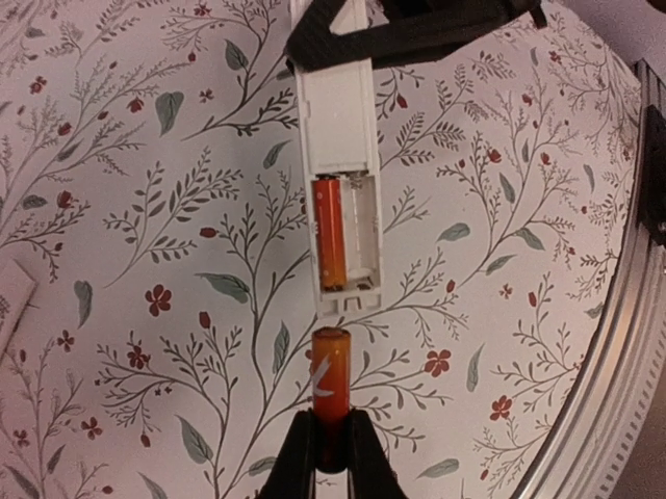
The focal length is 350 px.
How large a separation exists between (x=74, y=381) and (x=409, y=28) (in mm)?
246

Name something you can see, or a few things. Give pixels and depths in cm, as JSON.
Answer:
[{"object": "remote control", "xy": [338, 125], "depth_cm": 12.5}]

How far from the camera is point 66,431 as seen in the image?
0.507ft

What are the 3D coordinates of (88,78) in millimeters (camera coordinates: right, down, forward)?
(-176, -121, 198)

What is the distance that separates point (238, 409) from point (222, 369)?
24 millimetres

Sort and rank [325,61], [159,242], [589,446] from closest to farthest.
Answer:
[325,61] < [159,242] < [589,446]

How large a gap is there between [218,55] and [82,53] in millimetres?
114

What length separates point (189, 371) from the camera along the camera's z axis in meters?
0.178

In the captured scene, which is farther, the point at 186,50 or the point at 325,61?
the point at 186,50

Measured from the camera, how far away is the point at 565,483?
0.200 m

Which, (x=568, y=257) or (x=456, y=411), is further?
(x=568, y=257)

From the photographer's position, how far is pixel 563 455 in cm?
20.5

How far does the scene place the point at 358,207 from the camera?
139 millimetres

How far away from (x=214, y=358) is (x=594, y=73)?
467 mm

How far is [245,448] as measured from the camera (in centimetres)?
17.5

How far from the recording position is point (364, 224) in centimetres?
13.9

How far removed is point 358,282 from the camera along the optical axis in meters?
0.145

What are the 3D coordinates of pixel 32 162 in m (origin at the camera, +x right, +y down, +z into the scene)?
(-0.204, -0.056, 0.180)
